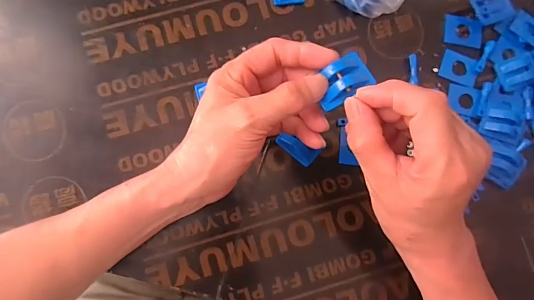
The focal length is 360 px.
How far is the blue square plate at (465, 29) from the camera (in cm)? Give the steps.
Edges: (443, 31), (482, 31)
Actual size ≈ 4.4 cm
Apparent size = 482 - 443 = 39 px
Depth = focal length × actual size / apparent size = 360 × 4.4 / 39 = 40.6 cm
